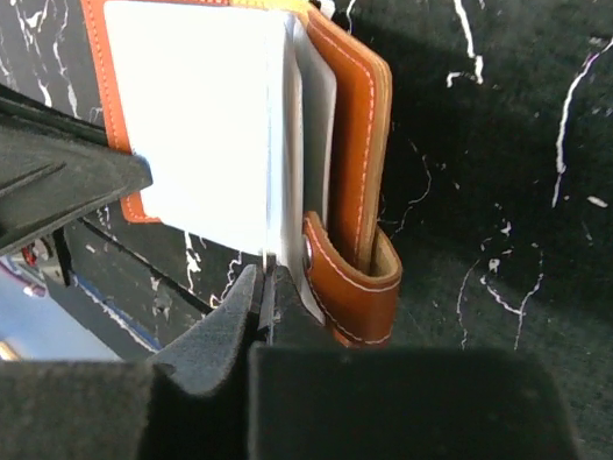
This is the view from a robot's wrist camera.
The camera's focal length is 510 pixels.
1. In this picture, how far from the camera is the surface at x=611, y=316? (Unit: cm)
Looks like 14.1 cm.
2. Given 30 cm, is the surface at x=159, y=23 nearer the camera than that? Yes or no?
Yes
3. Give me the difference in range between the surface at x=139, y=182 and the surface at x=300, y=317, the first being farther. (Unit: cm)
Roughly 11.3 cm.
4. How far off is the surface at x=448, y=333 from whoever took this picture? (Unit: cm)
18.1 cm from the camera.
5. I need to know which of the surface at x=318, y=30 and the surface at x=161, y=457 is farther from the camera.
The more distant is the surface at x=318, y=30.
6. Kindly provide the distance between the surface at x=139, y=182 and the surface at x=448, y=333. (Unit: cm)
It's about 13.8 cm.
